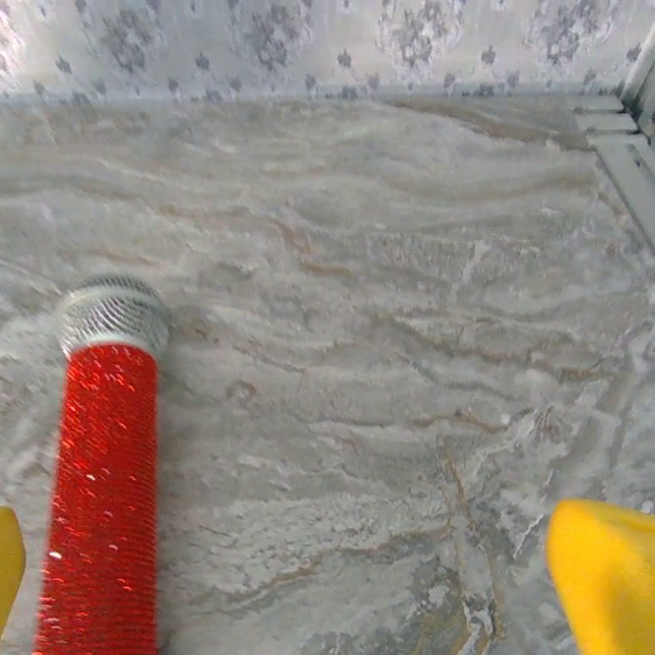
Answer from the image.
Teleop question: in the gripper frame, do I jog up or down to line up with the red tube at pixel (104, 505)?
down
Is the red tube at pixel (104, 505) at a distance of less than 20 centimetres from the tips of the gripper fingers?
yes
